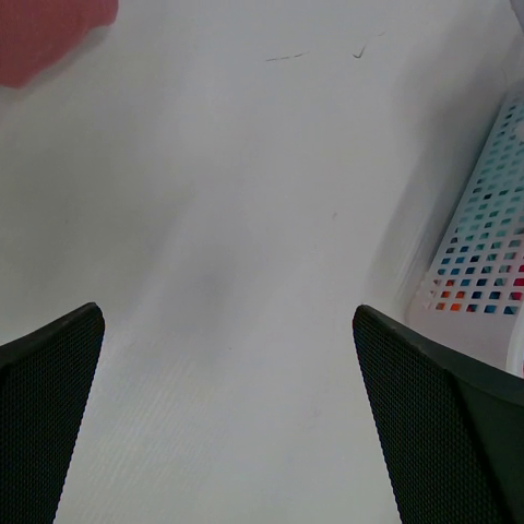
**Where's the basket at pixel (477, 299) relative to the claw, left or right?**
right

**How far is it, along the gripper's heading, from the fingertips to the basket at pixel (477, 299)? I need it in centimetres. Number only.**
9

